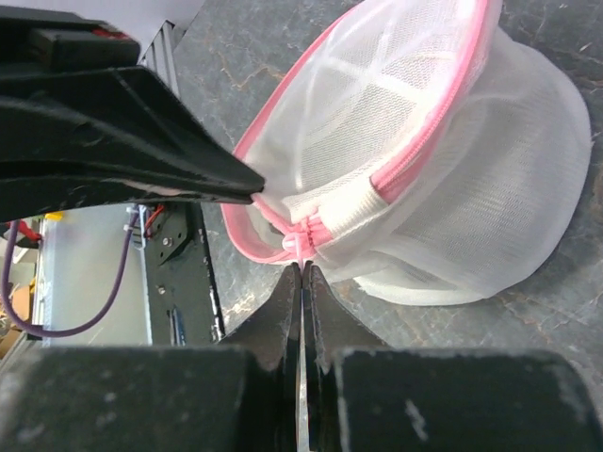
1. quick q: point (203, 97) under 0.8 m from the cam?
Yep
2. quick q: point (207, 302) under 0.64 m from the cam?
Yep
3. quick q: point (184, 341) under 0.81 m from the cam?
Yep
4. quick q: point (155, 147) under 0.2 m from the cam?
Yep
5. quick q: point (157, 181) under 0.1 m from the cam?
Nope
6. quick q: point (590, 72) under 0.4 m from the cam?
Yep
